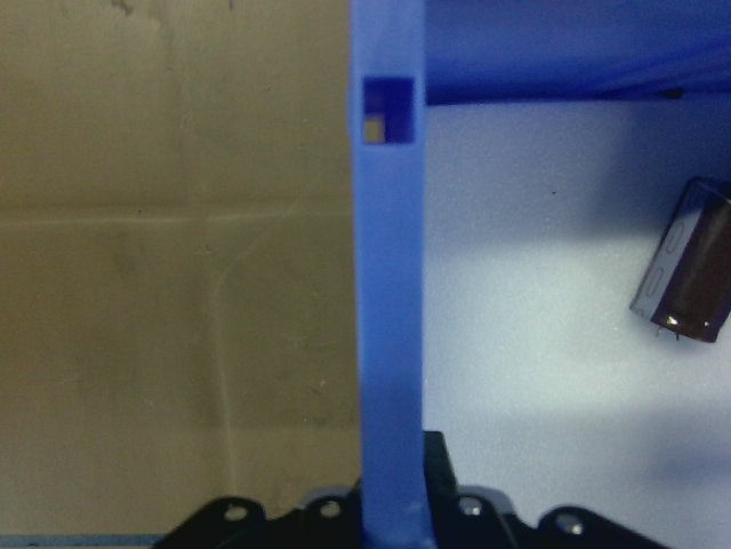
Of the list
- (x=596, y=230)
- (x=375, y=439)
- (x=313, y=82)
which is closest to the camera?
(x=375, y=439)

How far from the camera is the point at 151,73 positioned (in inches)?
12.07

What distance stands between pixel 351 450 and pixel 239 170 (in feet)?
0.655

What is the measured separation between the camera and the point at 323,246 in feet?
1.084

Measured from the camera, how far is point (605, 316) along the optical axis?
251 millimetres

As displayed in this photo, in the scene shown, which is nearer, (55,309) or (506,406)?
(506,406)

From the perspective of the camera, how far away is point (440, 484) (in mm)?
126

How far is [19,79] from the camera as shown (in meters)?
0.307

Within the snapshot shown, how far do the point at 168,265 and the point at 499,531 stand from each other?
0.280 meters

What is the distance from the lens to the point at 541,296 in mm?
247

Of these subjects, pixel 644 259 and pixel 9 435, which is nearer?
pixel 644 259

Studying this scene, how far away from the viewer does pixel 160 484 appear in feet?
1.209

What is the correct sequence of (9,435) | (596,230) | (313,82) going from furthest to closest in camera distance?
(9,435), (313,82), (596,230)

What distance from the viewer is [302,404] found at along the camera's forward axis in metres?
0.355

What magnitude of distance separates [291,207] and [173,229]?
0.075 meters

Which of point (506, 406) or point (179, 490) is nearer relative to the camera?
point (506, 406)

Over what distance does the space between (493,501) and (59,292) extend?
31.7cm

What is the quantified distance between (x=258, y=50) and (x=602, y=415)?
0.270m

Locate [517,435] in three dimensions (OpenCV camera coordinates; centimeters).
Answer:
(7.2, 7.9, 25.9)

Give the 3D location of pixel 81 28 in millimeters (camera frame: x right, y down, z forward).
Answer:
(-165, -140, 300)

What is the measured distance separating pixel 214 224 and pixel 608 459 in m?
0.255

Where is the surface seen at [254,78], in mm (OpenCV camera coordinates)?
(-68, -114, 307)

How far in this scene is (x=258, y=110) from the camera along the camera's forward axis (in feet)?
1.022
